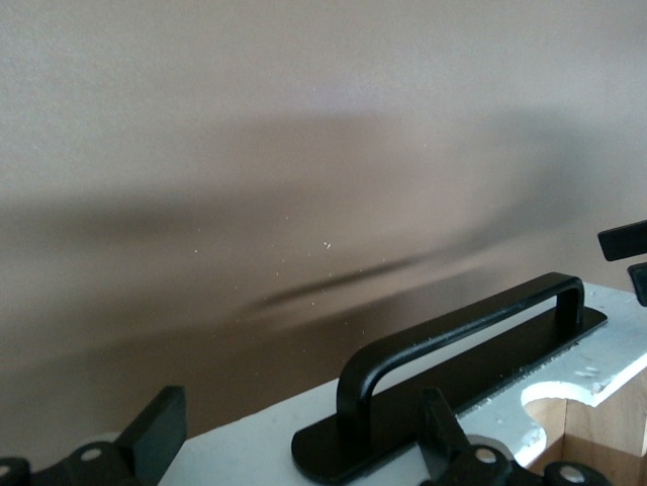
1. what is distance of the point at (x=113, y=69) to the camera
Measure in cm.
20.6 cm
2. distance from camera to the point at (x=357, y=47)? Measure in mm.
282 mm
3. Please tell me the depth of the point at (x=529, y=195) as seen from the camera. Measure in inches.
17.9 in
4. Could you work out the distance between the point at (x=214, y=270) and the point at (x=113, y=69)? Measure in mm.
129 mm
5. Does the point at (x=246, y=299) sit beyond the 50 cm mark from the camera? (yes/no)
no
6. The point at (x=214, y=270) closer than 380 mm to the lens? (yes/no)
yes
